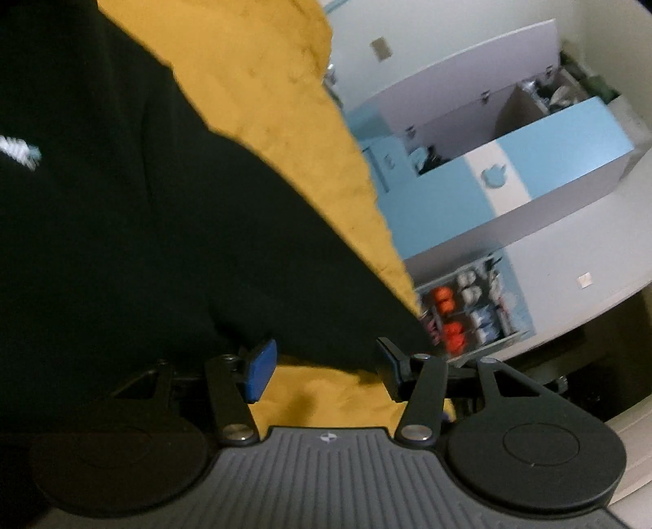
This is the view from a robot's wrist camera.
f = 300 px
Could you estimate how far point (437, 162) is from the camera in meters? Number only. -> 1.71
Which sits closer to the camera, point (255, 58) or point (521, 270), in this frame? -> point (255, 58)
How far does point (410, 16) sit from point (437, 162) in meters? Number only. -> 0.96
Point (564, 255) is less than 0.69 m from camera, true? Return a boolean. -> False
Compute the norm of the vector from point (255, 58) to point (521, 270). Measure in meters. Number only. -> 1.83
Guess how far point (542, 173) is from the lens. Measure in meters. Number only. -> 1.18
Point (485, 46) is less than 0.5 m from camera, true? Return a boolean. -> False
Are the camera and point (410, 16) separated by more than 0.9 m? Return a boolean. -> True
